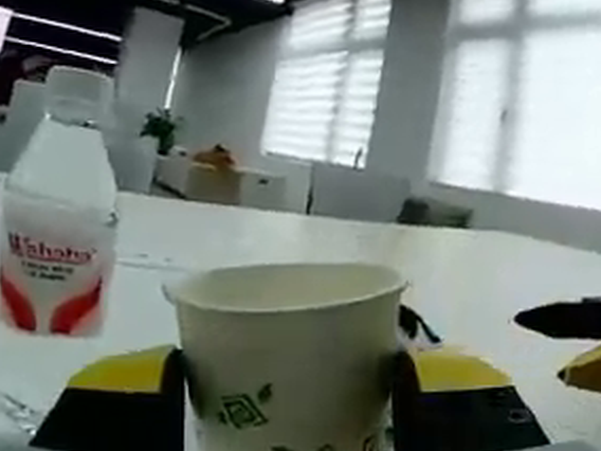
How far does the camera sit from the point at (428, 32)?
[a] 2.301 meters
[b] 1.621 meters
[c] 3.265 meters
c
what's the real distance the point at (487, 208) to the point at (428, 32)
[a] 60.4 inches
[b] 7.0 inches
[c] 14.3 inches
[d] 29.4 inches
a
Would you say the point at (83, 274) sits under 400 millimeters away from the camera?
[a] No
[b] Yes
b
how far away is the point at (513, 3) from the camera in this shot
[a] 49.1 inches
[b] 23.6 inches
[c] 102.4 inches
c
